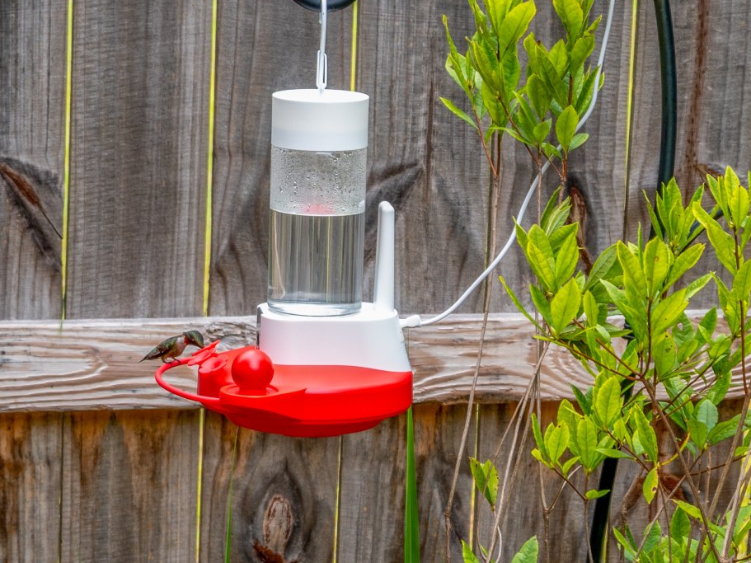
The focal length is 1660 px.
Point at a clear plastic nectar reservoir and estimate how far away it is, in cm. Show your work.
Position in the image: (318, 202)
Opposite edges: (314, 315), (320, 91)
Size in pixels = √((320 − 314)² + (315 − 91)²) = 224 px
Physical size ≈ 20.0 cm
Depth = focal length × physical size ÷ size in pixels = 1660 × 20.0 ÷ 224 = 148.2 cm
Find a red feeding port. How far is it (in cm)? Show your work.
Position in the image: (293, 393)
Opposite edges: (156, 377), (409, 405)
Size in pixels = √((409 − 156)² + (405 − 377)²) = 255 px
Physical size ≈ 20.5 cm
Depth = focal length × physical size ÷ size in pixels = 1660 × 20.5 ÷ 255 = 133.5 cm
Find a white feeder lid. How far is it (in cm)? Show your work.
Position in the image: (320, 119)
Opposite edges: (274, 119), (368, 119)
Size in pixels = 368 − 274 = 94 px
Physical size ≈ 7.8 cm
Depth = focal length × physical size ÷ size in pixels = 1660 × 7.8 ÷ 94 = 137.7 cm
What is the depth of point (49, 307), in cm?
173.7
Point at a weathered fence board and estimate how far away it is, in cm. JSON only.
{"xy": [114, 362], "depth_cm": 172.9}
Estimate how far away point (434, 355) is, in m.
1.791
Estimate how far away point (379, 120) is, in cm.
175.3
